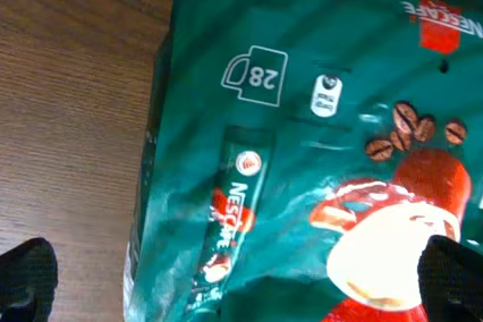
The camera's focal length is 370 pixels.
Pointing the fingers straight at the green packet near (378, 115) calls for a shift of four centimetres to the right and two centimetres up.
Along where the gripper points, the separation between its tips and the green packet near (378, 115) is four centimetres.
